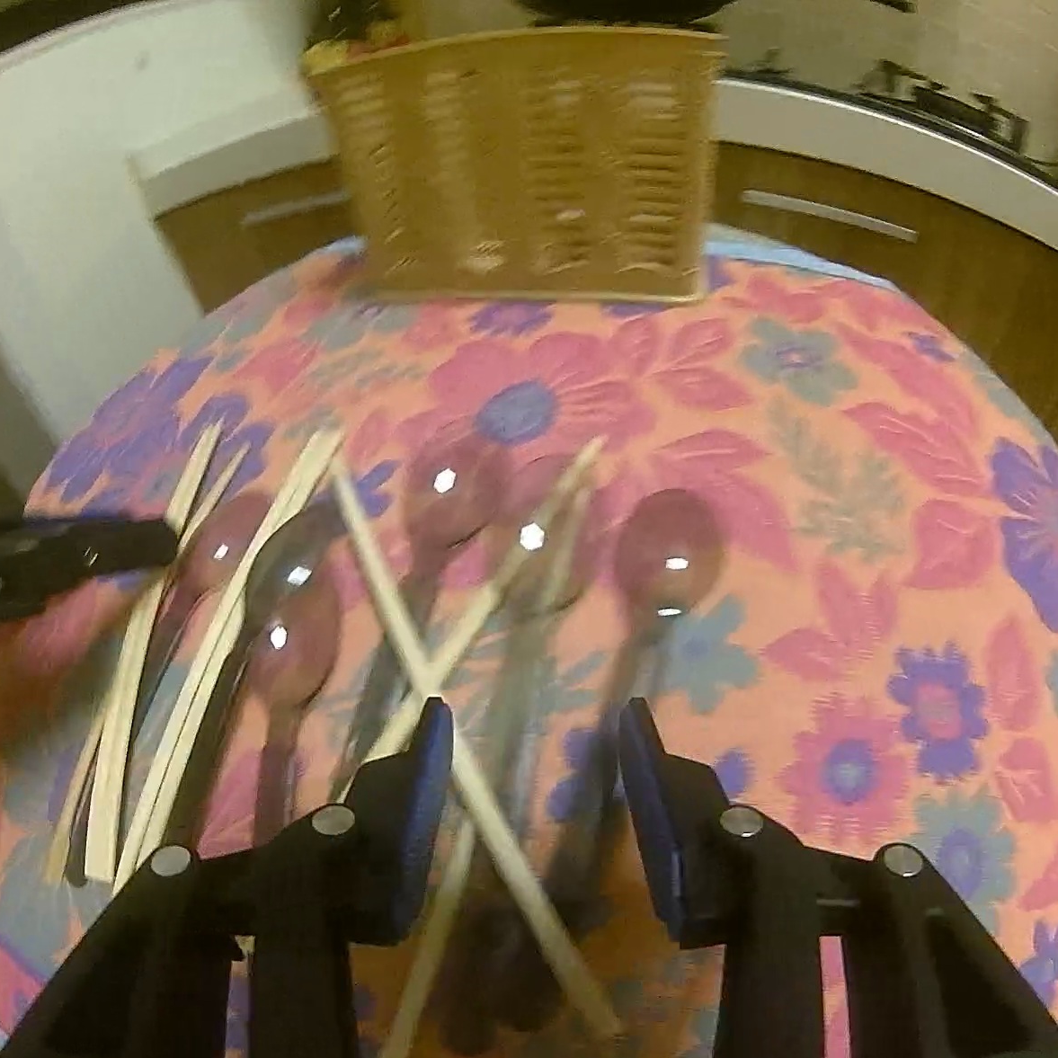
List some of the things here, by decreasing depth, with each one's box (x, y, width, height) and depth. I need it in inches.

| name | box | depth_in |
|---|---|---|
| brown plastic spoon | [329, 425, 179, 372] | 7.7 |
| brown plastic spoon | [64, 492, 206, 395] | 7.4 |
| brown plastic spoon | [490, 489, 235, 542] | 6.8 |
| brown plastic spoon | [244, 561, 98, 285] | 6.2 |
| brown plastic spoon | [438, 456, 167, 599] | 5.8 |
| wooden chopstick | [332, 457, 289, 579] | 5.3 |
| wooden chopstick | [84, 423, 137, 458] | 5.3 |
| wooden chopstick | [114, 430, 228, 460] | 5.1 |

